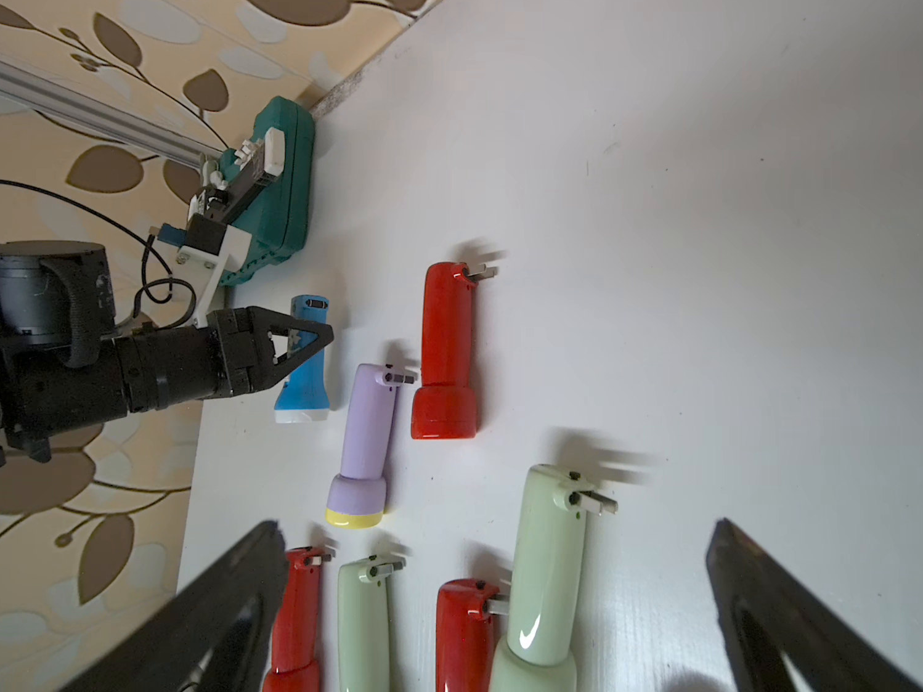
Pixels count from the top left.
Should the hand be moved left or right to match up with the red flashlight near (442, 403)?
left
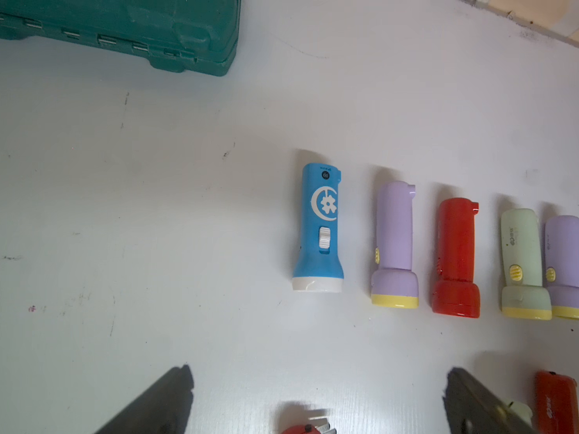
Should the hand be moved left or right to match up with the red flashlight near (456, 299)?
right
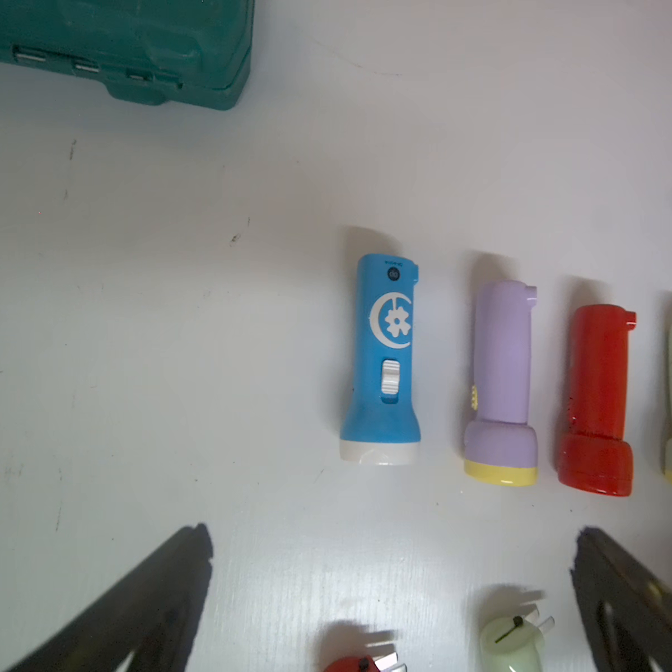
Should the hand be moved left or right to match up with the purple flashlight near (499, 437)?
right
